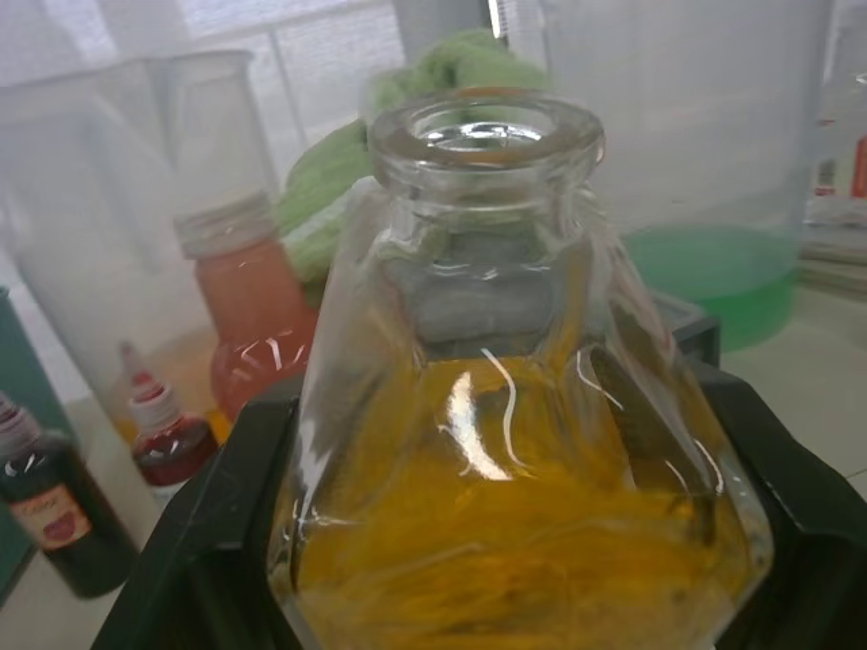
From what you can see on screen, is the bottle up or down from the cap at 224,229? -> Down.
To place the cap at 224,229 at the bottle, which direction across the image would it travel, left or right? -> Left.
